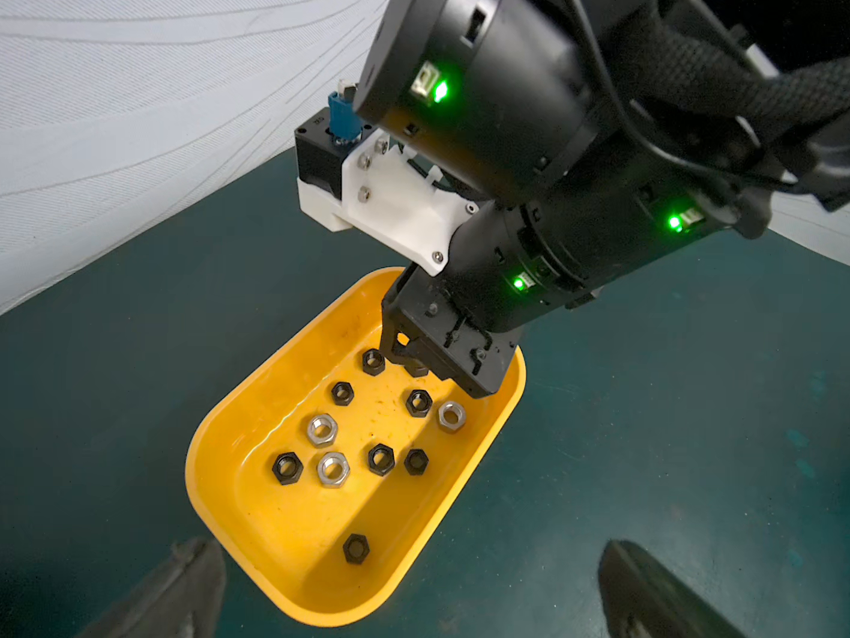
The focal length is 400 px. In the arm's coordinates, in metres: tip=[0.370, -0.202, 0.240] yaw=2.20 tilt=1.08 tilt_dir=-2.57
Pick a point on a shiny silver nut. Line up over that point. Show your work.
Shiny silver nut: at (451, 415)
Spot straight below the gripper: (383, 605)
Error right in the image: about 0.058 m
Error up in the image: about 0.138 m
Image right, in the arm's axes = (cos(yaw), sin(yaw)) = (cos(2.20), sin(2.20)) = (-0.589, 0.808)
Image up, in the arm's axes = (-sin(yaw), cos(yaw)) = (-0.808, -0.589)
Move = error right * image right + error up * image up = 0.058 * (-0.589, 0.808) + 0.138 * (-0.808, -0.589) = (-0.146, -0.034) m
New position = tip + move = (0.370, -0.202) + (-0.146, -0.034) = (0.224, -0.236) m
Distance to move = sqrt((-0.146)^2 + (-0.034)^2) = 0.150 m
Lined up before moving (within 0.02 m)? 0.150 >= 0.02, so no
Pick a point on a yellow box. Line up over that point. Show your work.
Yellow box: at (280, 528)
Spot straight below the gripper: (383, 605)
Error right in the image: about -0.076 m
Error up in the image: about 0.049 m
Image right, in the arm's axes = (cos(yaw), sin(yaw)) = (cos(2.20), sin(2.20)) = (-0.589, 0.808)
Image up, in the arm's axes = (-sin(yaw), cos(yaw)) = (-0.808, -0.589)
Move = error right * image right + error up * image up = -0.076 * (-0.589, 0.808) + 0.049 * (-0.808, -0.589) = (0.005, -0.090) m
New position = tip + move = (0.370, -0.202) + (0.005, -0.090) = (0.375, -0.292) m
Distance to move = sqrt(0.005^2 + (-0.090)^2) = 0.090 m
Lined up before moving (within 0.02 m)? 0.090 >= 0.02, so no
